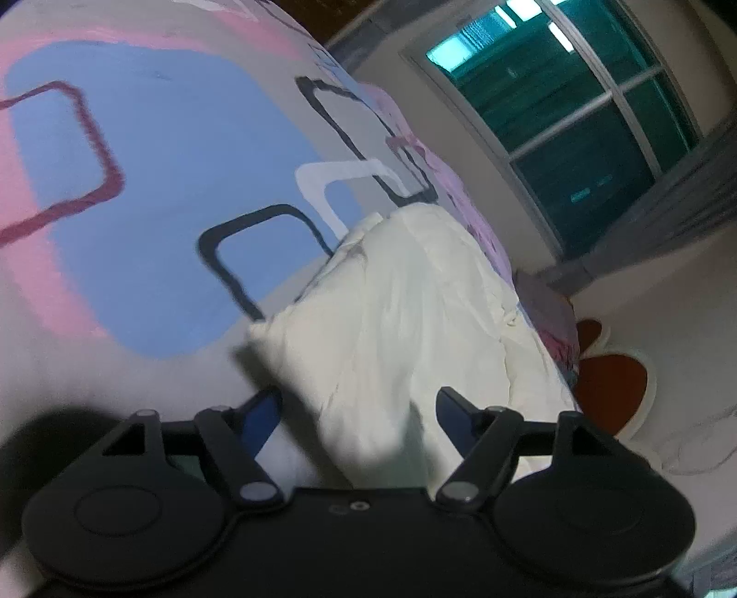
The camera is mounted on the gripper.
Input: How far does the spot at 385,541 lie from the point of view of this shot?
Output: 47 mm
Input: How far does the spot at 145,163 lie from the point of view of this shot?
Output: 143 mm
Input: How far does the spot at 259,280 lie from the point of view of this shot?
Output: 183 mm
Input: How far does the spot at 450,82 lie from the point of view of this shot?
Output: 1550 mm
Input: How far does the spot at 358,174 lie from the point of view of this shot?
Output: 354 mm
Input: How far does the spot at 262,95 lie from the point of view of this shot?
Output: 282 mm
